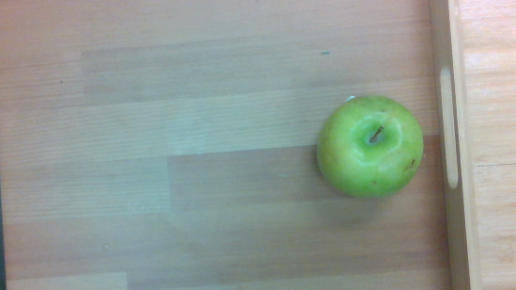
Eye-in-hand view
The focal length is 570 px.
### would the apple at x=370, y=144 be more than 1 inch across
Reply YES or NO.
YES

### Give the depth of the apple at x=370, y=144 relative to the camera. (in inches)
14

